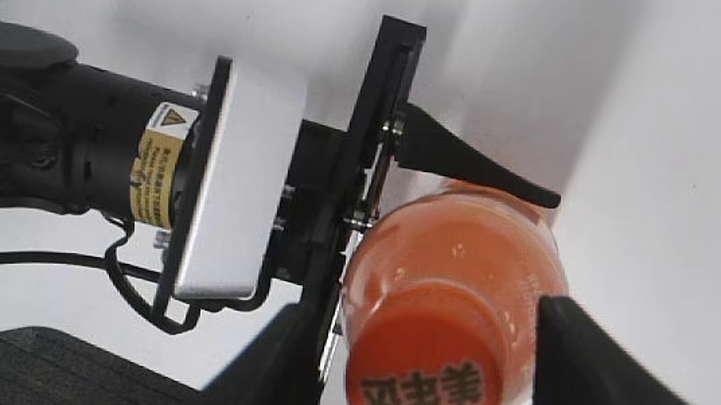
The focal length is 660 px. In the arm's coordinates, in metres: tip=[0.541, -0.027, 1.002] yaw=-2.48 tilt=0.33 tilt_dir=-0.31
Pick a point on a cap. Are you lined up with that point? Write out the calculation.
Cap: at (424, 388)
Spot straight below the gripper: (427, 350)
Error right in the picture ~ 0.001 m
Error up in the picture ~ -0.006 m
Picture right, in the arm's axes = (cos(yaw), sin(yaw)) = (cos(-2.48), sin(-2.48)) = (-0.789, -0.614)
Picture up, in the arm's axes = (-sin(yaw), cos(yaw)) = (0.614, -0.789)
Move = error right * picture right + error up * picture up = 0.001 * (-0.789, -0.614) + (-0.006) * (0.614, -0.789) = (-0.004, 0.004) m
New position = tip + move = (0.541, -0.027) + (-0.004, 0.004) = (0.537, -0.023) m
Length of the move = sqrt((-0.004)**2 + 0.004**2) = 0.006 m
Lined up (within 0.02 m)? 0.006 < 0.02, so yes
